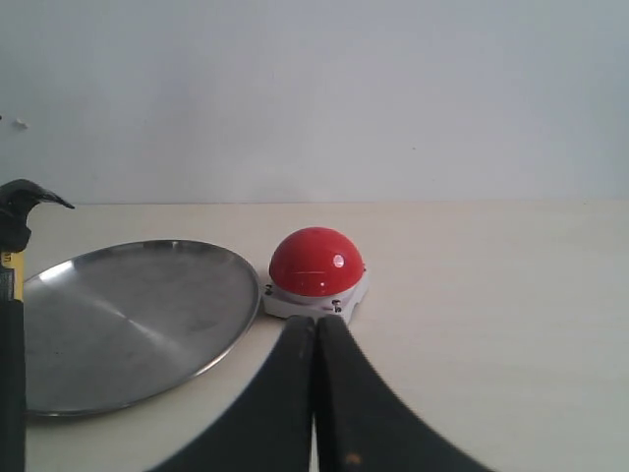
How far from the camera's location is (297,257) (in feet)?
1.49

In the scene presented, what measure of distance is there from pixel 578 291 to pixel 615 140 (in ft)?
0.89

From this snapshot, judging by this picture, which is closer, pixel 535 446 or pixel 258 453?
pixel 258 453

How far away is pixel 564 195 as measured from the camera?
0.70m

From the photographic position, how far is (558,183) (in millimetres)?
689

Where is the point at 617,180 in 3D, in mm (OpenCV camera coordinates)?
(424, -52, 681)

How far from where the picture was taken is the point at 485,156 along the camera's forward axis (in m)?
0.68

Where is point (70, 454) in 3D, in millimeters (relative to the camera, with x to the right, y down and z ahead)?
(-170, 166, 342)

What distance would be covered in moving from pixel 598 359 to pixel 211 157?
53.0cm

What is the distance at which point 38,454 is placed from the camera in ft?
1.12

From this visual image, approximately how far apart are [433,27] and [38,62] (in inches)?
20.50

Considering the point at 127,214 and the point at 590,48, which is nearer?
the point at 590,48

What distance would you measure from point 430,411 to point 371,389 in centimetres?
31.4

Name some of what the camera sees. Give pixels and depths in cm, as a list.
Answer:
- red button (316, 262): 45.1 cm

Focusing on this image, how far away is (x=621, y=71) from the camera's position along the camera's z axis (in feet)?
2.00

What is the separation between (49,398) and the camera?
1.271 ft

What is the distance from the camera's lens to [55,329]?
1.544ft

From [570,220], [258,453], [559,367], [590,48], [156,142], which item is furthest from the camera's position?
[156,142]
